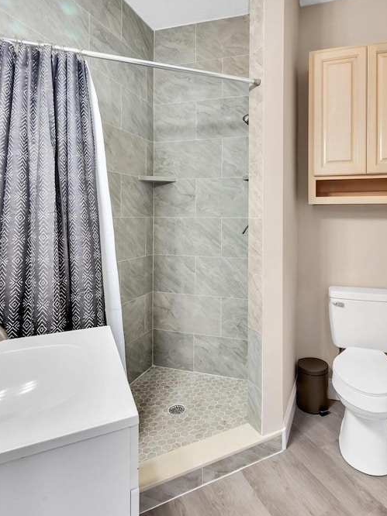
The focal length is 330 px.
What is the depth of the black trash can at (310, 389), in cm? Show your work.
Edges: (312, 357), (312, 414)
Physical span ~ 35.2 cm
Span in pixels = 414 - 357 = 57 px
Depth = focal length * physical span / span in pixels = 330 * 35.2 / 57 = 203.8 cm
